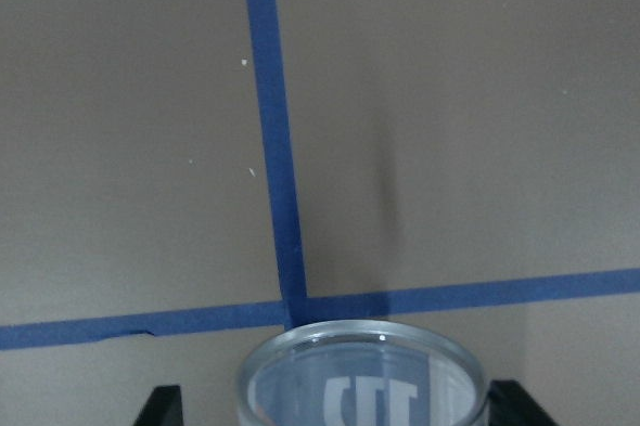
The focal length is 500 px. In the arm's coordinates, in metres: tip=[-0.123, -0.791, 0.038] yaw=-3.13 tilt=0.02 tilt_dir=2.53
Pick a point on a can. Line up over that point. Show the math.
Can: pixel (342, 395)
Going straight down, the gripper lands at: (325, 353)
Error right in the picture ≈ 0.007 m
Error up in the picture ≈ -0.016 m
Picture right, in the arm's axes = (cos(yaw), sin(yaw)) = (cos(-3.13), sin(-3.13)) = (-1.000, -0.012)
Picture up, in the arm's axes = (-sin(yaw), cos(yaw)) = (0.012, -1.000)
Move = error right × picture right + error up × picture up = 0.007 × (-1.000, -0.012) + (-0.016) × (0.012, -1.000) = (-0.007, 0.016) m
New position = tip + move = (-0.123, -0.791) + (-0.007, 0.016) = (-0.130, -0.775) m
Distance to move = √((-0.007)² + 0.016²) = 0.017 m
Already lined up (within 0.02 m)? 0.017 < 0.02, so yes
